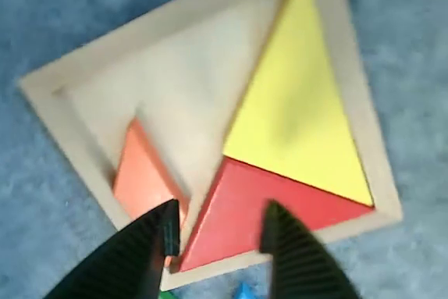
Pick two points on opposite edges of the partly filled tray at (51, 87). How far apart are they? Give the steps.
Actual size ≈ 12.1 cm
Edges: (72, 165), (366, 79)
Apparent size = sqrt((366 - 72)^2 + (165 - 79)^2) = 306 px
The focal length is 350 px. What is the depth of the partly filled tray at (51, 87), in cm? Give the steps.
Distance from the camera = focal length * actual size / apparent size = 350 * 12.1 / 306 = 13.8 cm
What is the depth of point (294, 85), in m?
0.128
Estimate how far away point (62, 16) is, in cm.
13.1
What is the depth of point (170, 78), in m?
0.137
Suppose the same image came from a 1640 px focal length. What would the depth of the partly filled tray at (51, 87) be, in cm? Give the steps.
Distance from the camera = focal length * actual size / apparent size = 1640 * 12.1 / 306 = 64.8 cm
